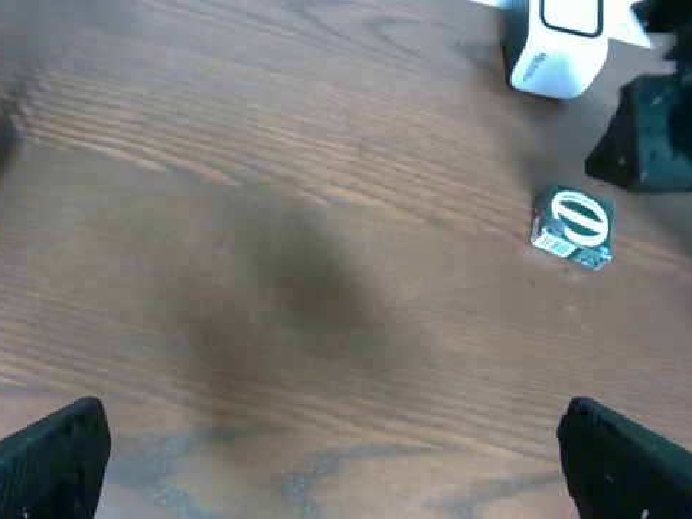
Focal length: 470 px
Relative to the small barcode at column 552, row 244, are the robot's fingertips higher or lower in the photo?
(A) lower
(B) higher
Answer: (A) lower
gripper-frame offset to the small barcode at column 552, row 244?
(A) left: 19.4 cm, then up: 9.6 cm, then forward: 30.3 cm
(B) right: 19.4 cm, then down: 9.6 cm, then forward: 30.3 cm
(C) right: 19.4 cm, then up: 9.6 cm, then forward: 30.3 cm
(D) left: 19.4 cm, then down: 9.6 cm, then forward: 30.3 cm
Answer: (B) right: 19.4 cm, then down: 9.6 cm, then forward: 30.3 cm
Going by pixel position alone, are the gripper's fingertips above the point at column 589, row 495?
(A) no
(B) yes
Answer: (B) yes
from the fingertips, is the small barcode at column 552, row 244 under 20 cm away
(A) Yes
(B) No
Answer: (B) No
